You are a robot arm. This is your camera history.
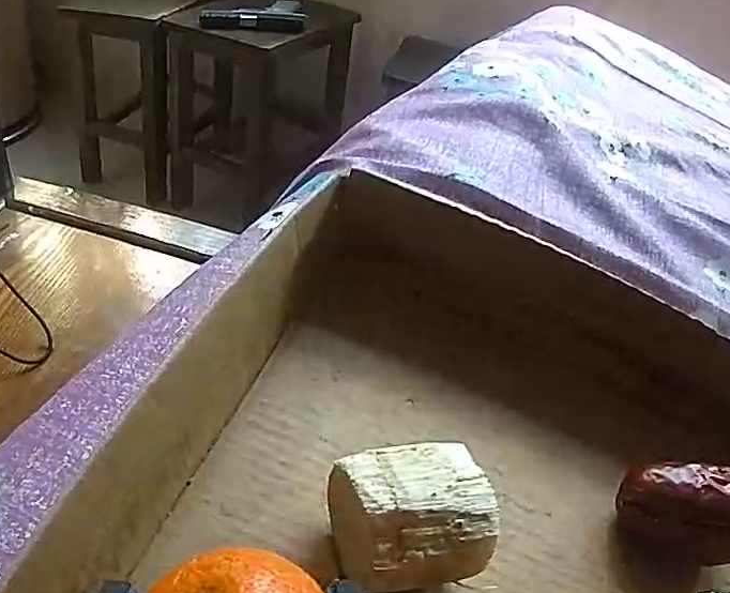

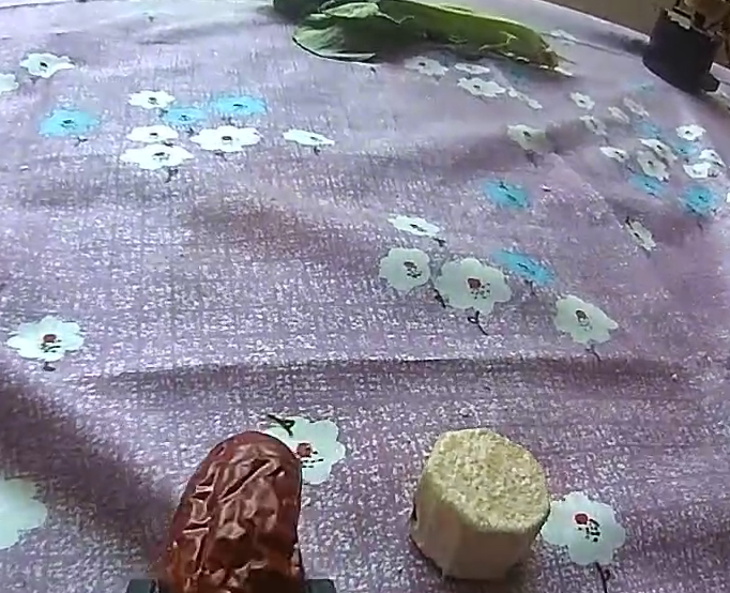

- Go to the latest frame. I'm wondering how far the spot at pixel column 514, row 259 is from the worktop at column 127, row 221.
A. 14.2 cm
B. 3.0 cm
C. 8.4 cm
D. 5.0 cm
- A
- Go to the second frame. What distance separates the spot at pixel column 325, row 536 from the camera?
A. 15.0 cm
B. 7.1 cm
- A
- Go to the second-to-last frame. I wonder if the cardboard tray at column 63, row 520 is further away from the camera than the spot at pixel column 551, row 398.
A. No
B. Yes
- A
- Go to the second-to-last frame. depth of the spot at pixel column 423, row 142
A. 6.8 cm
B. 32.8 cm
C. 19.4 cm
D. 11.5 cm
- B
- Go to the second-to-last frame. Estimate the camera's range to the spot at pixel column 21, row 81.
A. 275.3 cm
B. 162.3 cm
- B
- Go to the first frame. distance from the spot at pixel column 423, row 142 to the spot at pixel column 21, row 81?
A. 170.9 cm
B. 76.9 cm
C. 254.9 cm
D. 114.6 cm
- A
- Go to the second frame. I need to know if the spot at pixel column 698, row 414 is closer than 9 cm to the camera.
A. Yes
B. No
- B
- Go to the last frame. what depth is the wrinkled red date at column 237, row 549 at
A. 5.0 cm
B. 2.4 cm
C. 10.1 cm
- C
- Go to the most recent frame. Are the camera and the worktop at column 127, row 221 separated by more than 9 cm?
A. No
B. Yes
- B
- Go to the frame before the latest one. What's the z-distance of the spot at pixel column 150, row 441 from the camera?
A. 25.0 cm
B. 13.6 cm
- B
